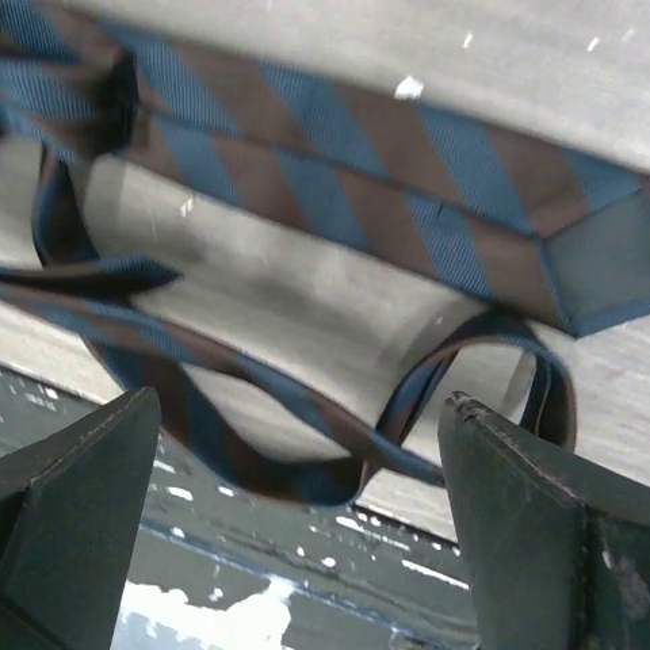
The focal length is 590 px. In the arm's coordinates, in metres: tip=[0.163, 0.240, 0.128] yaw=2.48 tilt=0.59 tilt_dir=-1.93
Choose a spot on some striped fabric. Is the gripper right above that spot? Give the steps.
Striped fabric: at (478, 206)
Going straight down, the gripper lands at: (350, 290)
Offset right in the picture ≈ 0.051 m
Offset up in the picture ≈ 0.039 m
Picture right, in the arm's axes = (cos(yaw), sin(yaw)) = (cos(2.48), sin(2.48)) = (-0.789, 0.614)
Picture up, in the arm's axes = (-sin(yaw), cos(yaw)) = (-0.614, -0.789)
Move = offset right · picture right + offset up · picture up = 0.051 · (-0.789, 0.614) + 0.039 · (-0.614, -0.789) = (-0.064, 0.001) m
New position = tip + move = (0.163, 0.240) + (-0.064, 0.001) = (0.099, 0.241) m
Length of the move = √((-0.064)² + 0.001²) = 0.064 m
Lined up (within 0.02 m)? 0.064 ≥ 0.02, so no
